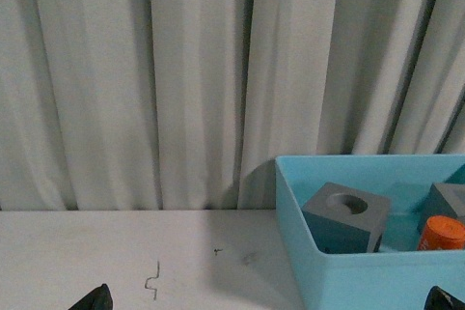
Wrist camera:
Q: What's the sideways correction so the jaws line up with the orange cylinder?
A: 24 cm to the right.
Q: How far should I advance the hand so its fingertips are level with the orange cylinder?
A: 29 cm.
